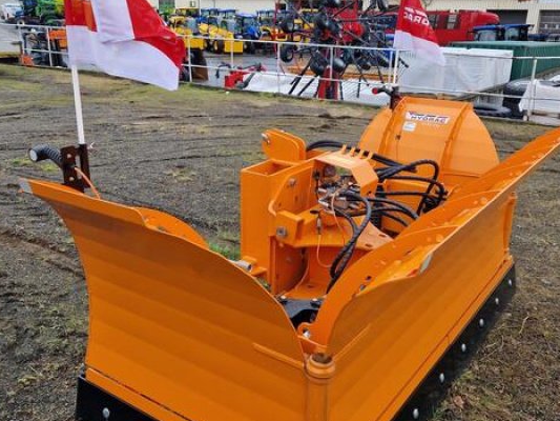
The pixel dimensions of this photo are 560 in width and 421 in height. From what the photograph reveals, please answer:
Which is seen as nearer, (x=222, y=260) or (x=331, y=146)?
(x=222, y=260)

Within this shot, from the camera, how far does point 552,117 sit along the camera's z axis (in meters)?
10.8

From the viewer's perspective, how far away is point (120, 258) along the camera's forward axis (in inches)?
83.4

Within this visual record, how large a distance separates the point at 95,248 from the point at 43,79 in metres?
14.2

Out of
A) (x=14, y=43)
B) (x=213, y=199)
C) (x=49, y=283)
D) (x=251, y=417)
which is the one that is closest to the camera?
(x=251, y=417)

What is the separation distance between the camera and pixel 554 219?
5.54m

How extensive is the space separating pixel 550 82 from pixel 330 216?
10.5 metres

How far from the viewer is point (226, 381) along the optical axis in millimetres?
2012

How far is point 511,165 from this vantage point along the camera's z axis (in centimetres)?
294

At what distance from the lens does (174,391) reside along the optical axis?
86.0 inches

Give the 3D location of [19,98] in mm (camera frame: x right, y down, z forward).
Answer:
(-5768, -2476, 11676)

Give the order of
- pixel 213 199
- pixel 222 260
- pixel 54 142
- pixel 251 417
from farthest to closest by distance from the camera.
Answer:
1. pixel 54 142
2. pixel 213 199
3. pixel 251 417
4. pixel 222 260

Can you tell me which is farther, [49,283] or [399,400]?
[49,283]

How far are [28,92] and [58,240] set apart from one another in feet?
31.1

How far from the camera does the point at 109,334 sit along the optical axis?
238cm

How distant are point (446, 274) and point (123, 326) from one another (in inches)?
59.8

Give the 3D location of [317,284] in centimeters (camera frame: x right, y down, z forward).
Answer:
(22, 43, 314)

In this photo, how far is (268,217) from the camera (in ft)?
9.38

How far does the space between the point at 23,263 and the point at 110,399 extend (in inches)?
85.3

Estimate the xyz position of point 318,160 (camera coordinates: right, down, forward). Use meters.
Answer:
(0.22, -0.29, 3.11)

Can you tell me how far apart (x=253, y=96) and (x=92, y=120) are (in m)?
4.39

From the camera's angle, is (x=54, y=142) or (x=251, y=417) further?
(x=54, y=142)

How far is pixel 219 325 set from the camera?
193cm
